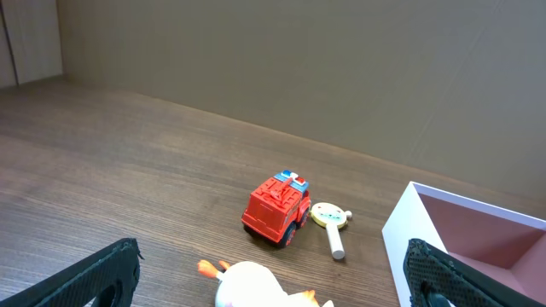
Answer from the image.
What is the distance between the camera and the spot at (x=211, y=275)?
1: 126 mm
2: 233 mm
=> 2: 233 mm
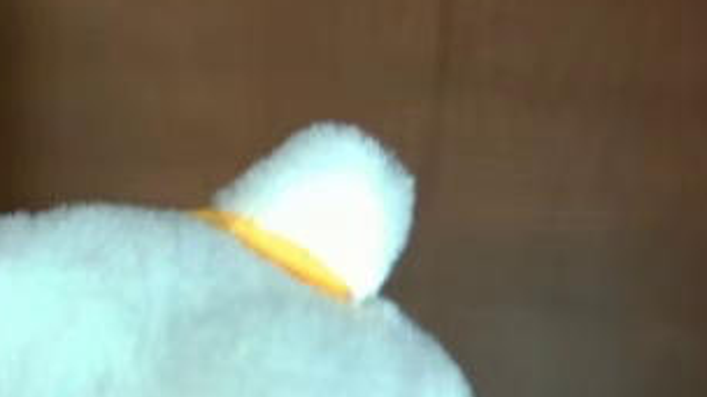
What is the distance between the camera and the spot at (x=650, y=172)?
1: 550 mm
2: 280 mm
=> 2: 280 mm
